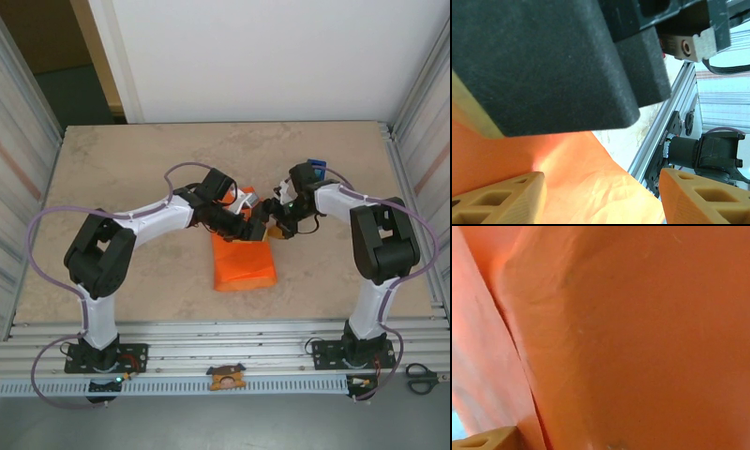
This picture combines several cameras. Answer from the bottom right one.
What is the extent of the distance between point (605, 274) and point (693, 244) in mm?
24

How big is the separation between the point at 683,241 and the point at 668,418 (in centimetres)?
4.4

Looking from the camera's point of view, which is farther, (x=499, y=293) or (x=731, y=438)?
(x=731, y=438)

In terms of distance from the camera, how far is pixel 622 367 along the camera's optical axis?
7.8 centimetres

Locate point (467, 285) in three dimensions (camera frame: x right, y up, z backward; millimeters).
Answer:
(-33, 13, -86)

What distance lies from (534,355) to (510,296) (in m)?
0.014

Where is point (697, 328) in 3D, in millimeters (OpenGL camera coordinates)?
(25, 3, -83)

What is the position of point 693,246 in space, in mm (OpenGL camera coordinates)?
(22, 22, -77)

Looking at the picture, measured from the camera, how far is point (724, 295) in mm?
84

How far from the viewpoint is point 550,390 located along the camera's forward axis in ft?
0.252

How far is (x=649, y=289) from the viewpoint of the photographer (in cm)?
7.6

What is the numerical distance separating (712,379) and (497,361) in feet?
0.185

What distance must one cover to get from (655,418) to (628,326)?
0.025m

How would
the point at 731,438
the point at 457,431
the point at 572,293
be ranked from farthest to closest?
the point at 457,431, the point at 731,438, the point at 572,293

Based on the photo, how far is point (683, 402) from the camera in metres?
0.086

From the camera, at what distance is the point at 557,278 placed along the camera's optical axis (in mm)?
67

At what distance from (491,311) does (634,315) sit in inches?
1.28

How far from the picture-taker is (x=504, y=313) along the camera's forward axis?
0.074 metres

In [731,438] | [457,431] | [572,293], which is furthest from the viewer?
[457,431]

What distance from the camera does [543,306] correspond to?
7.0cm

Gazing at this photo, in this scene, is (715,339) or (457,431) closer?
(715,339)

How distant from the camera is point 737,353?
0.292 ft

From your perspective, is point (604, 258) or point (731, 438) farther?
point (731, 438)
